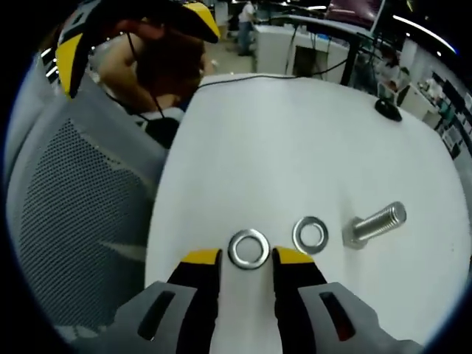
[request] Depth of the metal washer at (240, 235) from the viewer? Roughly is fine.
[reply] 13 cm
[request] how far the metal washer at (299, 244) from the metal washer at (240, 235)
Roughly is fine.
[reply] 5 cm
